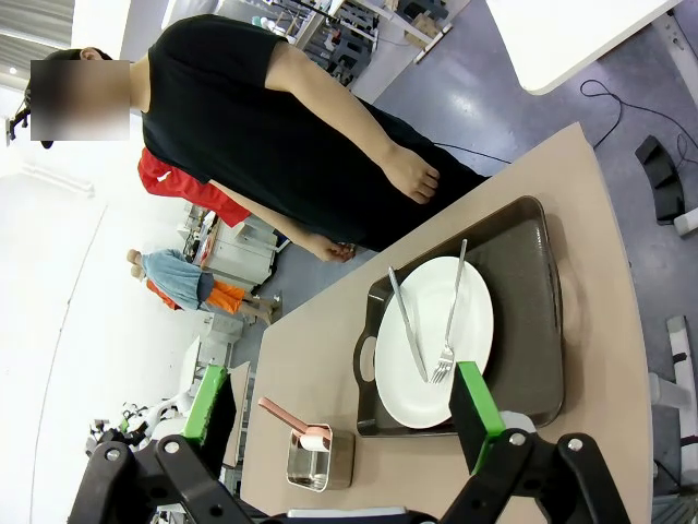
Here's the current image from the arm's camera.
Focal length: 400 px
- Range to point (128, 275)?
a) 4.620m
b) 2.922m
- a)
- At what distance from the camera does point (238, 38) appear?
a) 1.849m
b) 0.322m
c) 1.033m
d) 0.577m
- d)
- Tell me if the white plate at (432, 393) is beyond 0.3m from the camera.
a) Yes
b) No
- a)
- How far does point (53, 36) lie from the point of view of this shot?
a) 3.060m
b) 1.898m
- a)
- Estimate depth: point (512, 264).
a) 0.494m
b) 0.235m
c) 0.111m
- a)
